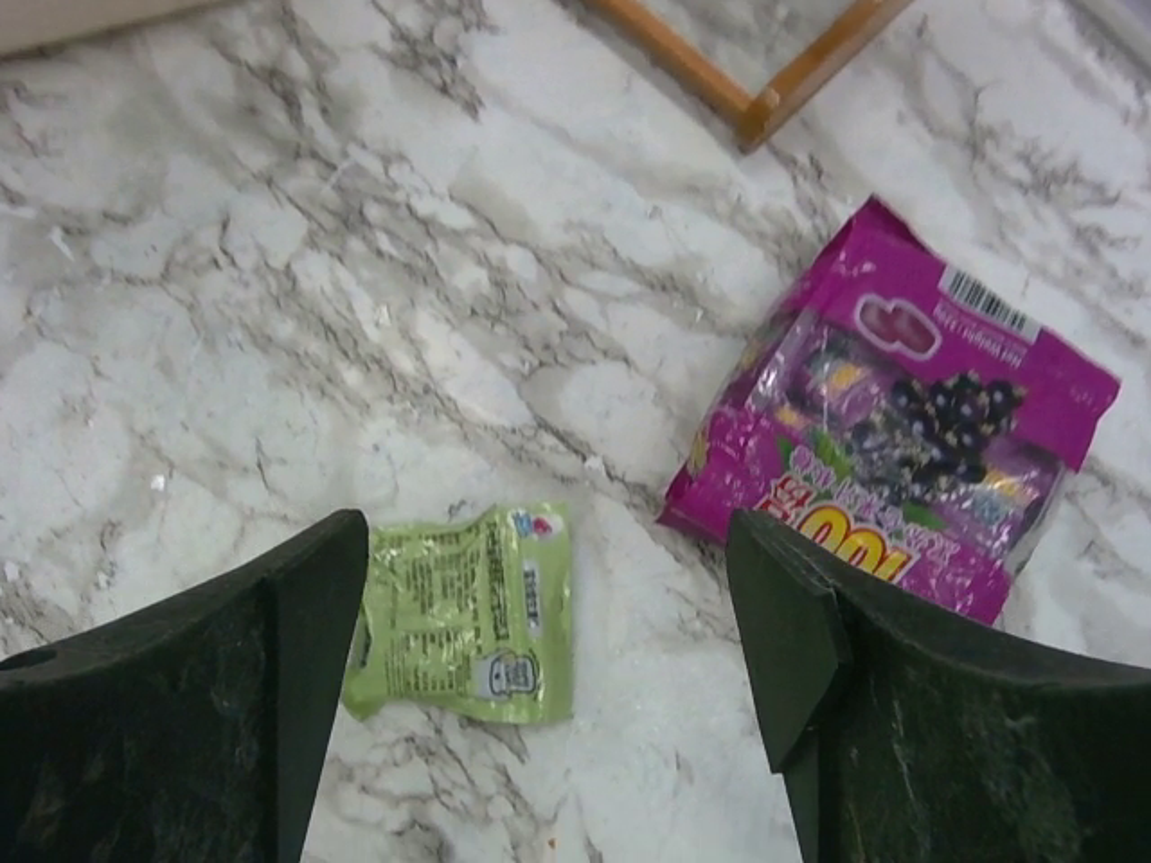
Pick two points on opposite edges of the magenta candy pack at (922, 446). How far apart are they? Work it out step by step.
True span: about 13.2 cm
Endpoints: (748, 349), (1044, 515)
Span in the image = sqrt((1044 - 748)^2 + (515 - 349)^2) = 339 px
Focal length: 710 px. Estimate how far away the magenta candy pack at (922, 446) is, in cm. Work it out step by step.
Distance from the camera = focal length * true span / span in the image = 710 * 13.2 / 339 = 27.6 cm
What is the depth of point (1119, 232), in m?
0.378
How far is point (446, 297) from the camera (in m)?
0.340
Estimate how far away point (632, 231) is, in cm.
35.6
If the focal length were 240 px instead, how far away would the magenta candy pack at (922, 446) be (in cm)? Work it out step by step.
Distance from the camera = focal length * true span / span in the image = 240 * 13.2 / 339 = 9.3 cm
